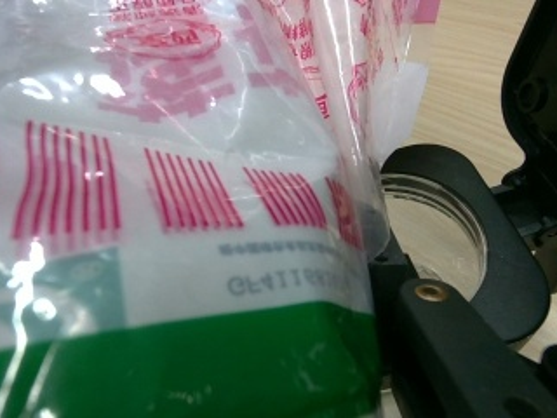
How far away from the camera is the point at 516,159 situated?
0.708 ft

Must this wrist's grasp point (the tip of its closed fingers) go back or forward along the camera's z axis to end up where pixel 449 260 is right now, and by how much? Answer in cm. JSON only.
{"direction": "forward", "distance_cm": 7.7}

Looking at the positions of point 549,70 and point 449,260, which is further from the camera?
point 449,260

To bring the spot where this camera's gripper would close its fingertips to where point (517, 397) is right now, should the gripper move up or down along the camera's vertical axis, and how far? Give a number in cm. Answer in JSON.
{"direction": "down", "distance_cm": 1.8}

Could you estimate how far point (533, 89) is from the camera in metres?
0.104

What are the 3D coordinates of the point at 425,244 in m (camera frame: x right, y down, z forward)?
(0.079, 0.019, 0.197)

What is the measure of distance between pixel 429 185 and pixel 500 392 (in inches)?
3.35

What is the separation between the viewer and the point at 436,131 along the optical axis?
24.6 cm

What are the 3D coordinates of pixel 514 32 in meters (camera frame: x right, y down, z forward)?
(0.195, -0.146, 0.295)

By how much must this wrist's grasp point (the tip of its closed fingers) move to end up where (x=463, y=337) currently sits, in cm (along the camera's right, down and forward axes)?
(1.1, 1.4, -5.4)

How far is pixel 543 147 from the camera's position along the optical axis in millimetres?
103

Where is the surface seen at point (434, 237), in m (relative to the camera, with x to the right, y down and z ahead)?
(0.085, 0.016, 0.198)

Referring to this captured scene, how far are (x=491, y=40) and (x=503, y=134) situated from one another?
11.5 cm

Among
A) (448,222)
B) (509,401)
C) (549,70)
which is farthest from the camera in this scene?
(448,222)

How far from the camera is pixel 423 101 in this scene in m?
0.267

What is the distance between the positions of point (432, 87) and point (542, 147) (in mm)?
189

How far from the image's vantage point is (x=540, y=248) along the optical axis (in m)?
0.104

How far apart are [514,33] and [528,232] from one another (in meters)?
0.273

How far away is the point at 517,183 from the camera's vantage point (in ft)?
0.360

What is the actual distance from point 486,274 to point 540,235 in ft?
0.070

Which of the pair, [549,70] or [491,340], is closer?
[491,340]

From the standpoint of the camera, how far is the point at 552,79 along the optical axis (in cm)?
9.9

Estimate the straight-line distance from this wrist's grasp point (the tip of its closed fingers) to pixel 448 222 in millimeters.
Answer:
41

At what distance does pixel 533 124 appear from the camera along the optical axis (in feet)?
0.351

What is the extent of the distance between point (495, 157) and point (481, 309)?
16.4 centimetres

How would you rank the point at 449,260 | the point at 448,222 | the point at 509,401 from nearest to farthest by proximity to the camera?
the point at 509,401 < the point at 448,222 < the point at 449,260

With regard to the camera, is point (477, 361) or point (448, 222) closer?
point (477, 361)
